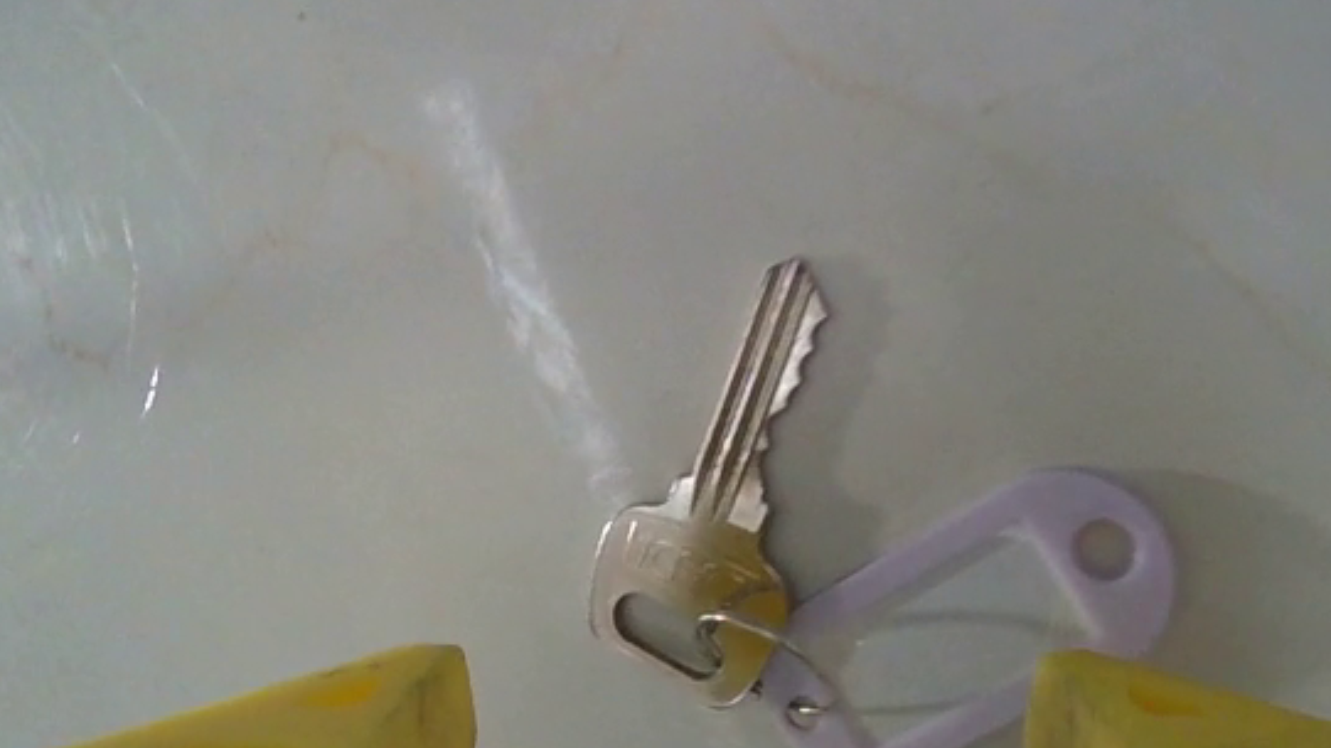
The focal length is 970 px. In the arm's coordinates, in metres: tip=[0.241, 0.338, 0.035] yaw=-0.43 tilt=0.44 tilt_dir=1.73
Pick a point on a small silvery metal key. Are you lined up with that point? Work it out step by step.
Small silvery metal key: pixel (682, 557)
Going straight down, the gripper lands at: (794, 613)
Gap right in the picture ≈ -0.015 m
Gap up in the picture ≈ 0.005 m
Picture right, in the arm's axes = (cos(yaw), sin(yaw)) = (cos(-0.43), sin(-0.43)) = (0.909, -0.417)
Picture up, in the arm's axes = (-sin(yaw), cos(yaw)) = (0.417, 0.909)
Move = gap right · picture right + gap up · picture up = -0.015 · (0.909, -0.417) + 0.005 · (0.417, 0.909) = (-0.012, 0.011) m
Goal = tip + move = (0.241, 0.338) + (-0.012, 0.011) = (0.229, 0.349) m
Distance to move = √((-0.012)² + 0.011²) = 0.016 m
Lined up (within 0.02 m)? 0.016 < 0.02, so yes
